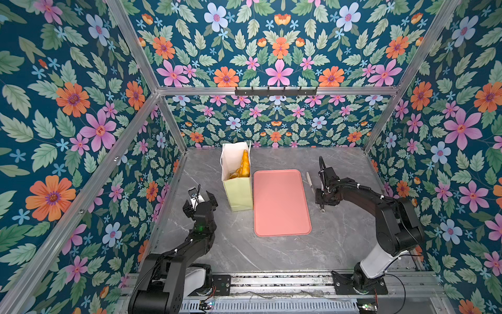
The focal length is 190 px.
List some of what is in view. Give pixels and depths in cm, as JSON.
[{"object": "long braided bread", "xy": [244, 170], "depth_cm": 89.3}, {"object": "white and green paper bag", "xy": [239, 191], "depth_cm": 83.4}, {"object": "pink silicone tray", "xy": [281, 206], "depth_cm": 97.2}, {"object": "black hook rail", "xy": [252, 92], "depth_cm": 94.0}]
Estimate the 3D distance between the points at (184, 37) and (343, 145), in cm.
103.9
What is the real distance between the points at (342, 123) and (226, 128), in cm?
69.5
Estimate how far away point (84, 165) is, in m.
0.608
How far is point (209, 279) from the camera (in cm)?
67.6
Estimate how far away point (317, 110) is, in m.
1.068
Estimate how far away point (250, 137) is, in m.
1.208
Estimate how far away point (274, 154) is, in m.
1.211
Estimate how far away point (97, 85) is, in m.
0.646
